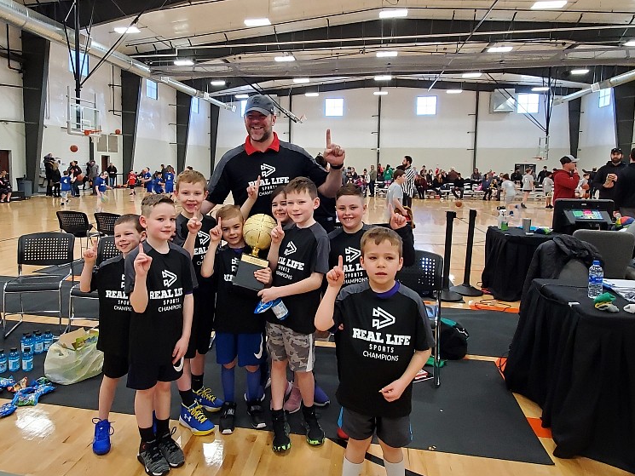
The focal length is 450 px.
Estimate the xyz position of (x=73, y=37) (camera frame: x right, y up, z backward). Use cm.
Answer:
(-779, 644, -1313)

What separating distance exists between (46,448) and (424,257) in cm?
320

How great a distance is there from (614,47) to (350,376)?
19.0m

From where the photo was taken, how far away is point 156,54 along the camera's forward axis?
18.1 metres

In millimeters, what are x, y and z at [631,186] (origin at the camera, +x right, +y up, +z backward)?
(4170, 726, -6535)

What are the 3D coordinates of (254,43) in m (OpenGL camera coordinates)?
(-2.54, 7.80, -17.17)

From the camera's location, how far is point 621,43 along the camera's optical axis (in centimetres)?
1582

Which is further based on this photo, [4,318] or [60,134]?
[60,134]

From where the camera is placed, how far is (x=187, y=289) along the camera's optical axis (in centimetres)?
242

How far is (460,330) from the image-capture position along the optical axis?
420cm

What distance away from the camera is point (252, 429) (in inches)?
115

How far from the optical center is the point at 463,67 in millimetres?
18220

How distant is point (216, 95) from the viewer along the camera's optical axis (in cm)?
2735

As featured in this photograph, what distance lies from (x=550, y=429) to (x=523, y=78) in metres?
26.2

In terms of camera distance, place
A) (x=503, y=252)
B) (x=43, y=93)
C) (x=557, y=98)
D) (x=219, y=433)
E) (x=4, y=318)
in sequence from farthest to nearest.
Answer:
(x=557, y=98), (x=43, y=93), (x=503, y=252), (x=4, y=318), (x=219, y=433)

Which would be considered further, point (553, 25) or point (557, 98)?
point (557, 98)

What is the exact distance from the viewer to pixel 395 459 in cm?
218

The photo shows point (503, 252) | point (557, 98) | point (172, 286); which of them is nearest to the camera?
point (172, 286)

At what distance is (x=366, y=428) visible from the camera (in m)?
2.15

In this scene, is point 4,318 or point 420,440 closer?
point 420,440

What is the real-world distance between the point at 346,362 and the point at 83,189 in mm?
19715

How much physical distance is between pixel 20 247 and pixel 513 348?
15.3ft

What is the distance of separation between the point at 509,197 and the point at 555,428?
46.0 ft
